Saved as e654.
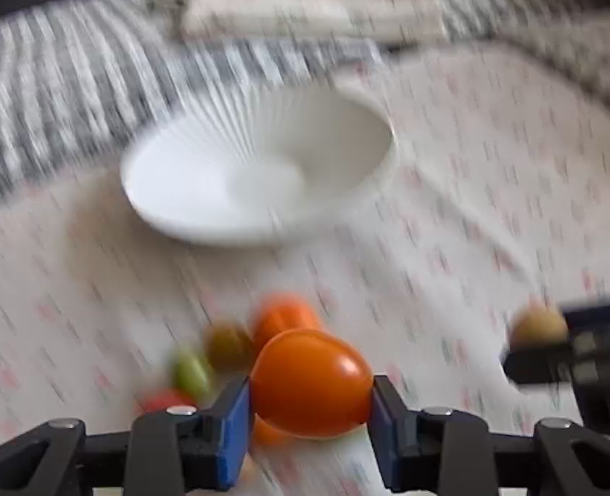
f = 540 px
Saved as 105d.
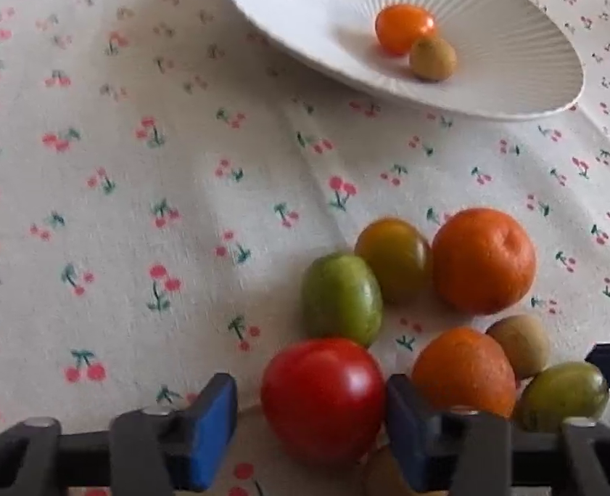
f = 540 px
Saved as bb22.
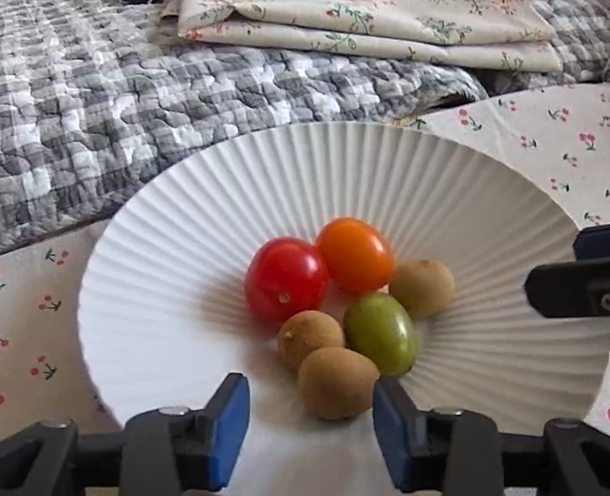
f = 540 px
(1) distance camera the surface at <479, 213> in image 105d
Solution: 19.3cm
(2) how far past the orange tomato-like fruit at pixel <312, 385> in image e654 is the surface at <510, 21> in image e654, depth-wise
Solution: 48.0cm
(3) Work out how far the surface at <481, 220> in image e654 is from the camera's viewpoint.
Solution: 38.5cm
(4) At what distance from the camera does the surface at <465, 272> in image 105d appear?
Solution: 18.6cm
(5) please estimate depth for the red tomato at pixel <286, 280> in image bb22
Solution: 21.2cm
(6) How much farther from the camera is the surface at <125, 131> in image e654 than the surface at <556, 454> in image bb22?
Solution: 41.8cm
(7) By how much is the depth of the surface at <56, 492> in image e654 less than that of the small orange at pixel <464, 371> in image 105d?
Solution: 8.6cm
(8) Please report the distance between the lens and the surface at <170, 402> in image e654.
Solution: 27.8cm
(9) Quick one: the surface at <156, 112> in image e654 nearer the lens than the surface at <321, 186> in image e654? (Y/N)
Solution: N
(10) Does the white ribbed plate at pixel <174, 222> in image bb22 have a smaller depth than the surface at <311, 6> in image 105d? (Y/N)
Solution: Y
